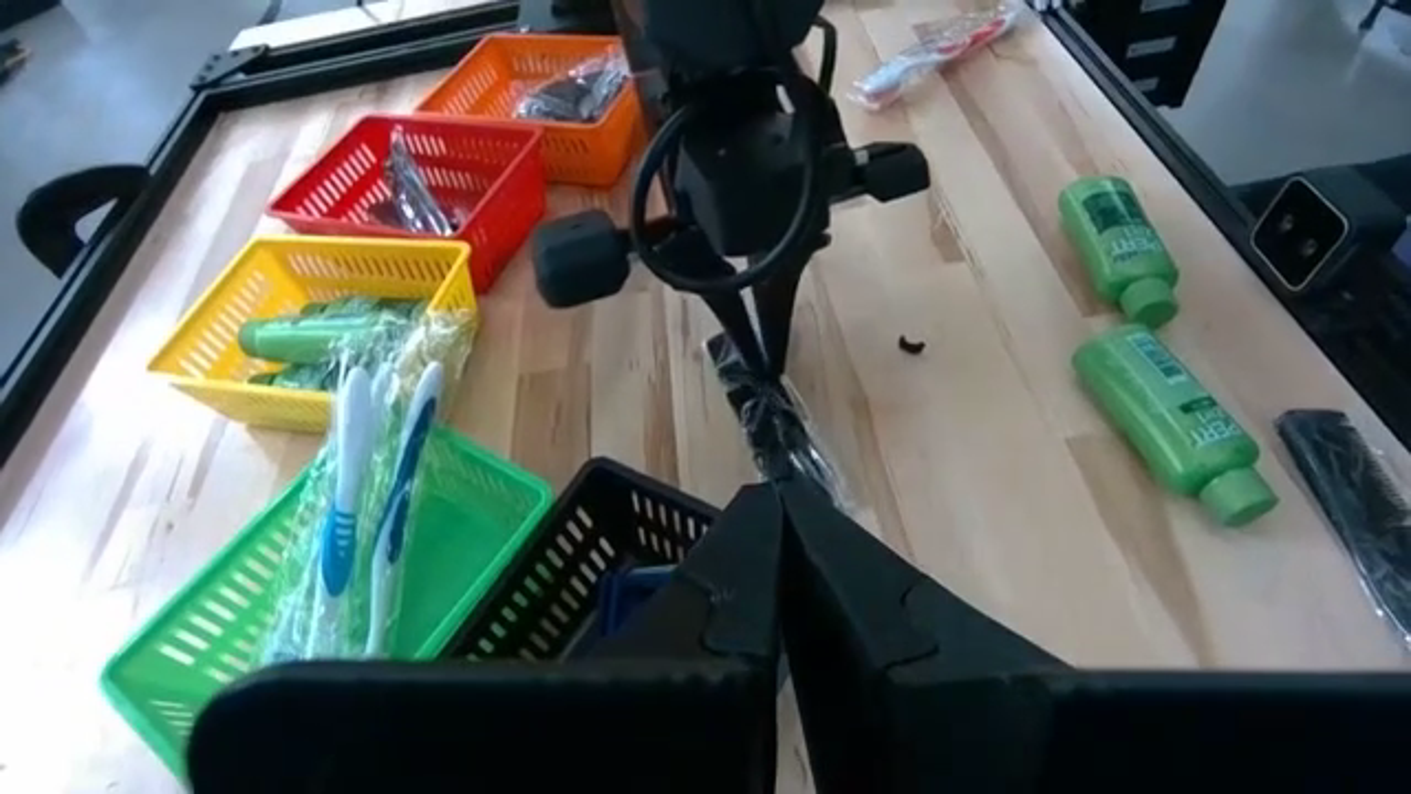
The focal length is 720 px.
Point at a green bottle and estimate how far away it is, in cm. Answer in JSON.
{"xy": [1187, 437], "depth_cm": 30.2}
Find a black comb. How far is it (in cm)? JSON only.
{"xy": [1359, 497], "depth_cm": 29.8}
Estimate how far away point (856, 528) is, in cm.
8.8
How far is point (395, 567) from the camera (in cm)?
29.2
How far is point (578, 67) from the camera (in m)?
0.554
